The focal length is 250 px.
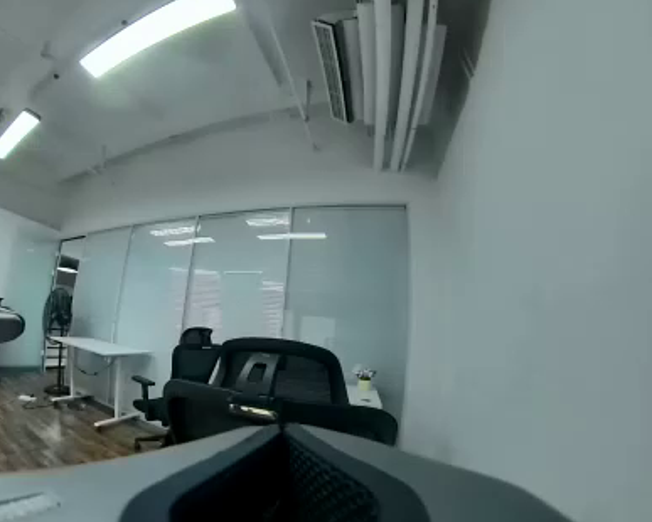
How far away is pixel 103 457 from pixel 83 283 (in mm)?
3363

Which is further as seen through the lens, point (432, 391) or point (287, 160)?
point (287, 160)

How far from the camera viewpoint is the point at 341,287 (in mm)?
2841

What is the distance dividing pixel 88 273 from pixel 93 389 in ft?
6.83

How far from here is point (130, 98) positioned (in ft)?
8.60

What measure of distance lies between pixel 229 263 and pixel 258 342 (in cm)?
263.2

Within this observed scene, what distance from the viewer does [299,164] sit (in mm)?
3348

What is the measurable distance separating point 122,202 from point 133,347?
8.477ft

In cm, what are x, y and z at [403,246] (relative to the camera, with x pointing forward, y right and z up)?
(289.2, 87.0, 17.1)

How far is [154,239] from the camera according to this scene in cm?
337.1

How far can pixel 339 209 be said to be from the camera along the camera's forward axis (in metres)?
3.11

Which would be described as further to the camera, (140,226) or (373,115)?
(140,226)

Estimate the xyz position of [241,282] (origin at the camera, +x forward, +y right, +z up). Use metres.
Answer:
(2.996, -1.025, -0.242)

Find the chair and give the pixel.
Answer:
(256, 378)

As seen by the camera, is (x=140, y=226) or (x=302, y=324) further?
(x=140, y=226)

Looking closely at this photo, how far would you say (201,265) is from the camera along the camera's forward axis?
3.13 meters

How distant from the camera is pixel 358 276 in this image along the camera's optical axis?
112.32 inches

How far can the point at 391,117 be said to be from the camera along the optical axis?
2725 mm
